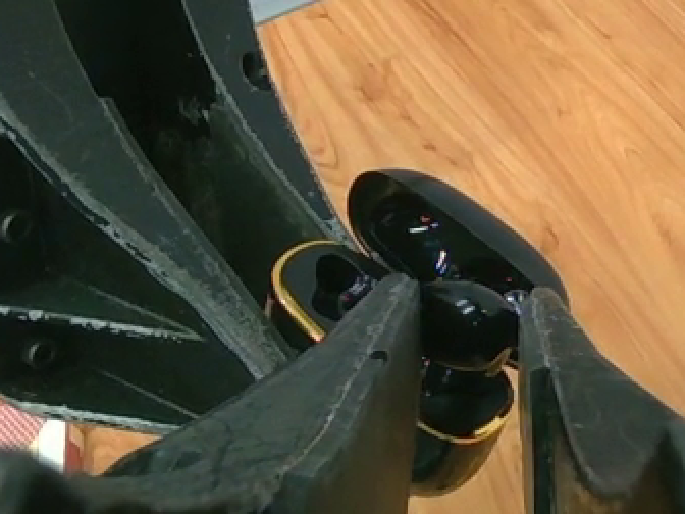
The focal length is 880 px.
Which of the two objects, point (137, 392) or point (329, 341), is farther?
point (137, 392)

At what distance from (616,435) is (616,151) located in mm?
551

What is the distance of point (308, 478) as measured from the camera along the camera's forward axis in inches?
2.91

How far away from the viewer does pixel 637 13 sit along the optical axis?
66.2cm

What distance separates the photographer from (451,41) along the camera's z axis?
2.199 feet

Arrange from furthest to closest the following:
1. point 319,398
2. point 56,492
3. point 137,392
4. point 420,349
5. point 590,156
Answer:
point 590,156 > point 137,392 > point 420,349 > point 319,398 > point 56,492

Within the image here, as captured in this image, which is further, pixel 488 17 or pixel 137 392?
pixel 488 17

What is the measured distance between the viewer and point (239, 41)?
0.197 meters

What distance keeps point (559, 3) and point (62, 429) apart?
0.467 meters

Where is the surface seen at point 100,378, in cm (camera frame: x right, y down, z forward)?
(-4.9, 2.5, 19.8)

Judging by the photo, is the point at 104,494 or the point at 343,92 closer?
the point at 104,494

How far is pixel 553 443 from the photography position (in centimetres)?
8.1

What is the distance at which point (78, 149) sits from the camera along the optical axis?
16.7 centimetres

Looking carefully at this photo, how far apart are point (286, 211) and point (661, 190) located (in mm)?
449

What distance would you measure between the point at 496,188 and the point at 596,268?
0.090 metres

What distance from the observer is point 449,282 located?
0.152 m

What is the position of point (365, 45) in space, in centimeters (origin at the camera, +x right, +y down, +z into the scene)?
(2.0, -16.4, 67.9)

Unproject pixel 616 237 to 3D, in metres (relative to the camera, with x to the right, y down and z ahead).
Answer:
(0.182, -0.012, 0.561)

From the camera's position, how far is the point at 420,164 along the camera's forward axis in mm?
613

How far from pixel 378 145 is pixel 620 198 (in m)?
0.175

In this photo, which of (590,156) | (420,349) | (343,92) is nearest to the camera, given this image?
(420,349)

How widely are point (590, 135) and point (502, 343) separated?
1.628ft

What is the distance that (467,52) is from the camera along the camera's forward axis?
66.3cm
